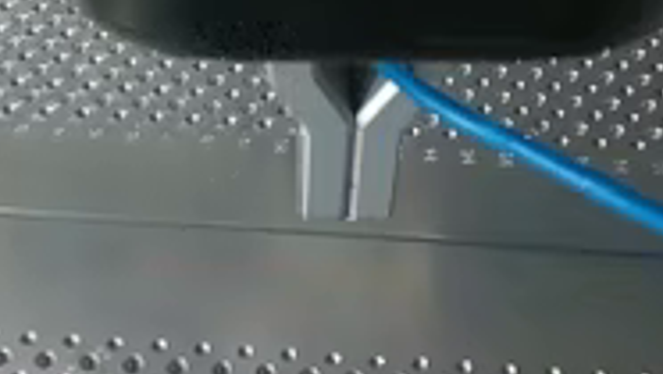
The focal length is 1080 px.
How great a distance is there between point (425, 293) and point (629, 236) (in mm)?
111

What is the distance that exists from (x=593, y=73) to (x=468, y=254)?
0.498 ft

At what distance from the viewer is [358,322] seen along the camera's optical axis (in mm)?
511

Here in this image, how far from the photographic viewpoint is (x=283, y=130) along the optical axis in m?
0.582

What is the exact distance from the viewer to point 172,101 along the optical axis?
58.9cm

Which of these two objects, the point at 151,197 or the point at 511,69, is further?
the point at 511,69

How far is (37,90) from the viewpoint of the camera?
23.16 inches

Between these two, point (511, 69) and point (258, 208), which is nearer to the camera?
point (258, 208)

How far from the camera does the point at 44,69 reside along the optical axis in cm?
59.9

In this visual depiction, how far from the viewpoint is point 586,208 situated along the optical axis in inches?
22.16

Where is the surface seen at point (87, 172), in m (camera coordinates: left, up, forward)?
(0.127, 0.007, 0.555)

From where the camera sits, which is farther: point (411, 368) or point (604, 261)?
point (604, 261)

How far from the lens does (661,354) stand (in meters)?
0.512

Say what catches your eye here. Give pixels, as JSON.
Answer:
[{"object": "cable", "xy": [646, 215]}]

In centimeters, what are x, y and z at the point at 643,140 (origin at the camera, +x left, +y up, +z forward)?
(-16.7, 2.5, 59.3)

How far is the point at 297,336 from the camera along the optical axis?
0.505 metres

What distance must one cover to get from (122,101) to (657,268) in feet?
0.952

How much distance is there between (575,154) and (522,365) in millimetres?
134
